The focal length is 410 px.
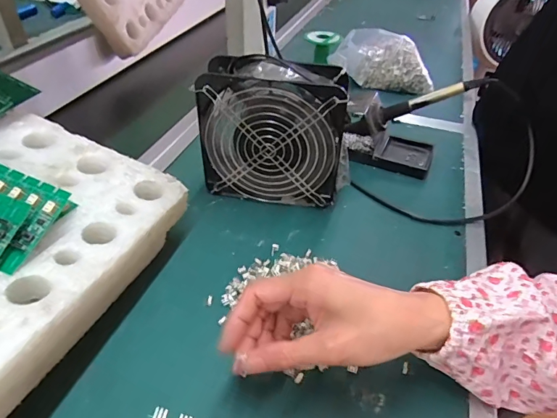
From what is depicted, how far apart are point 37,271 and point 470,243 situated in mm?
418

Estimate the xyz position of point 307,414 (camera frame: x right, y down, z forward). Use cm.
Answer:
(2.1, 15.3, 30.2)

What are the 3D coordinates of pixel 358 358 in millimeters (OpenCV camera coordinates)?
(51, 96, 259)

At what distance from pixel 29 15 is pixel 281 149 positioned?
837 mm

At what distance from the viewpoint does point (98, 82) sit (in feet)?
2.199

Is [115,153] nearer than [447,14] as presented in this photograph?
Yes

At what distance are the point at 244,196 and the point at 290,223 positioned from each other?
6.9 cm

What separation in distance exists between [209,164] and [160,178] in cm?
7.3

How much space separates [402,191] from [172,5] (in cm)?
58.4

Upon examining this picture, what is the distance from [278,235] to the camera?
43.9 cm

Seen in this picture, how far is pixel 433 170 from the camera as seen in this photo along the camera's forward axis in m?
0.536

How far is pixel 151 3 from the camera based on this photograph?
28.42 inches

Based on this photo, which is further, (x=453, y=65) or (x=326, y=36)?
(x=453, y=65)

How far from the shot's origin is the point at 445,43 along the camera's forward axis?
3.266 ft

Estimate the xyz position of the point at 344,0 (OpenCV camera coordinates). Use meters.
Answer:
(0.183, -0.582, 1.131)

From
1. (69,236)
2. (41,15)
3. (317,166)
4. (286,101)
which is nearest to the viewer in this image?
(69,236)

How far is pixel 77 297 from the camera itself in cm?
27.8

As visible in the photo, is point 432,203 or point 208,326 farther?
point 432,203

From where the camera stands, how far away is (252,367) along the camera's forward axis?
0.270 metres

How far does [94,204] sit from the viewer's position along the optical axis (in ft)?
1.134

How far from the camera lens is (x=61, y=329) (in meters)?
0.268

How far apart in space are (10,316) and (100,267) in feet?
0.211

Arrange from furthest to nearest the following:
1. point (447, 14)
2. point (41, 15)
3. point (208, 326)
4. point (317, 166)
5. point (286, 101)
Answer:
point (447, 14) → point (41, 15) → point (317, 166) → point (286, 101) → point (208, 326)
